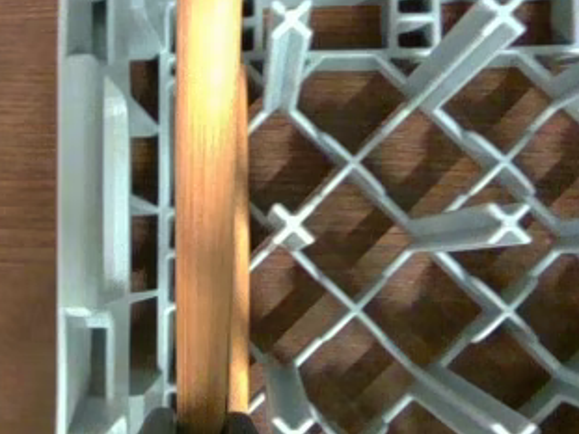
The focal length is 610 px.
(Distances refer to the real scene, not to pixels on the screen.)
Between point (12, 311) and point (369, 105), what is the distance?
0.171m

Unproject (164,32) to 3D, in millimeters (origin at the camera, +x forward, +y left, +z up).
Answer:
(230, 49, 72)

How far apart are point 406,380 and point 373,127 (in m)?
0.099

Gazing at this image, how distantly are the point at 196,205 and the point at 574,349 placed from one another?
0.210 m

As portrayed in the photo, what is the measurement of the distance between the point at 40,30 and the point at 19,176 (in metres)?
0.065

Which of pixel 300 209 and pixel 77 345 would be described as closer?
pixel 77 345

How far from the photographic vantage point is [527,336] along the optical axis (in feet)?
0.788

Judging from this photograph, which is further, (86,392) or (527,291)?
(527,291)

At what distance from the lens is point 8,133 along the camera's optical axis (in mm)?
248

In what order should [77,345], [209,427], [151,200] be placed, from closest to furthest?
[209,427] < [77,345] < [151,200]

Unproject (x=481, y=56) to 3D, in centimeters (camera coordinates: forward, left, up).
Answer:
(18.5, -5.4, 4.6)

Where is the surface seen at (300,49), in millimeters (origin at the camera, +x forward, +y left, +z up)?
(171, -2, 47)

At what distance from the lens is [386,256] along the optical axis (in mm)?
243

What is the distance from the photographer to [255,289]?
23.9cm

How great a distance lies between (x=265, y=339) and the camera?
0.787 ft

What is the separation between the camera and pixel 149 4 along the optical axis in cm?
20.5

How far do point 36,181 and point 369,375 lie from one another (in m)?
0.158

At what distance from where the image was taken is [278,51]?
0.573ft

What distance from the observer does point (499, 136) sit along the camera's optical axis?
0.251 meters

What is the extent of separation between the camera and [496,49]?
17.7 cm

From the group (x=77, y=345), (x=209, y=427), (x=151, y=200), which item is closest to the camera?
(x=209, y=427)

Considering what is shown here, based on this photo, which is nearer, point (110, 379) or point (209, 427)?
point (209, 427)

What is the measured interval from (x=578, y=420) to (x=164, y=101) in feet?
0.653
